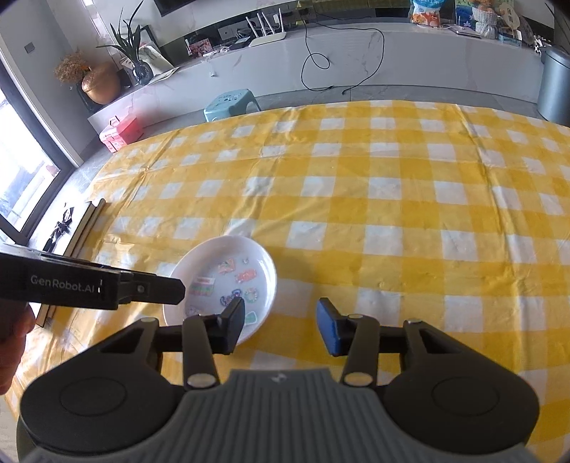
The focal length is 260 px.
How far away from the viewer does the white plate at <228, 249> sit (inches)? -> The camera is 9.0 inches from the white plate at <228, 249>.
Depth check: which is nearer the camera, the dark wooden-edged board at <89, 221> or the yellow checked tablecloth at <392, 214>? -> That's the yellow checked tablecloth.
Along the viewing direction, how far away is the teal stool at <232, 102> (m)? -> Maybe 1.088 meters.
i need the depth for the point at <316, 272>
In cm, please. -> The camera is 20.3 centimeters from the point at <316, 272>.
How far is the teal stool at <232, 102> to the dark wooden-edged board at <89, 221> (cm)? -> 96.1 centimeters
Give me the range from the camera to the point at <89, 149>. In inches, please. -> Maybe 75.0 inches.
